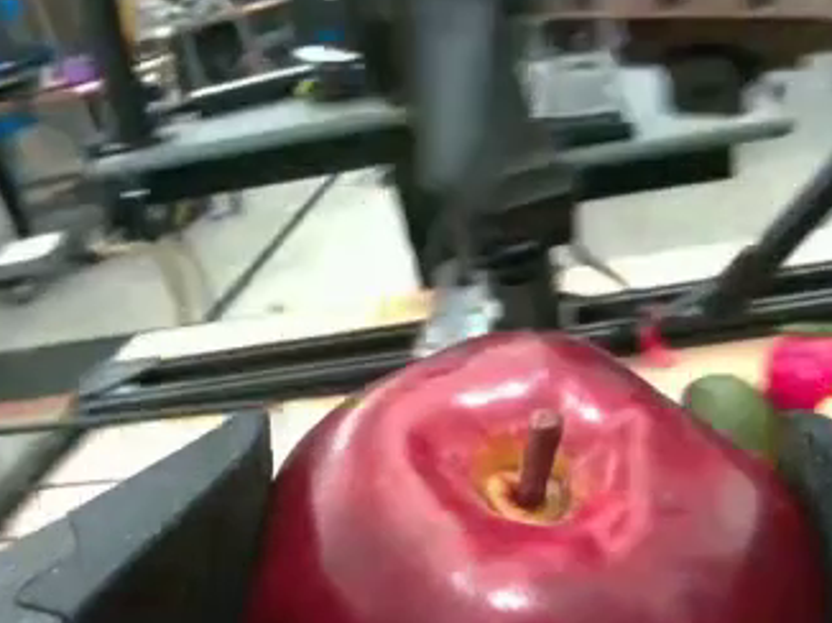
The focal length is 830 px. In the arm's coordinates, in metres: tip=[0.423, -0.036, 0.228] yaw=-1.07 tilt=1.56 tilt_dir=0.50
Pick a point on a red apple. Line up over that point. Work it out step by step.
Red apple: at (539, 591)
Going straight down, the gripper lands at: (530, 447)
Error right in the picture ~ -0.002 m
Error up in the picture ~ -0.033 m
Picture right, in the arm's axes = (cos(yaw), sin(yaw)) = (cos(-1.07), sin(-1.07)) = (0.480, -0.877)
Picture up, in the arm's axes = (-sin(yaw), cos(yaw)) = (0.877, 0.480)
Move = error right * picture right + error up * picture up = -0.002 * (0.480, -0.877) + (-0.033) * (0.877, 0.480) = (-0.030, -0.014) m
Target = tip + move = (0.423, -0.036) + (-0.030, -0.014) = (0.393, -0.050) m
Length of the move = sqrt((-0.030)**2 + (-0.014)**2) = 0.033 m
Already lined up (within 0.02 m)? 0.033 >= 0.02, so no
